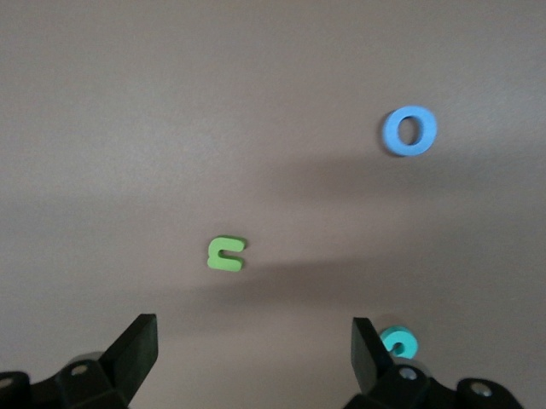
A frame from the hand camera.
Question: What's the camera's distance to the spot at pixel x=473, y=183? A rough figure will do.
Answer: About 9 inches.

Question: Give me the depth of the teal letter at pixel x=399, y=342. A rough figure will do.
Answer: Depth: 9 inches.

Question: distance camera the small green letter at pixel x=217, y=252
A rough figure will do.
Answer: That's 9 inches.

Question: what depth is the spot at pixel x=321, y=66 at
A rough figure will do.
Answer: That's 9 inches.

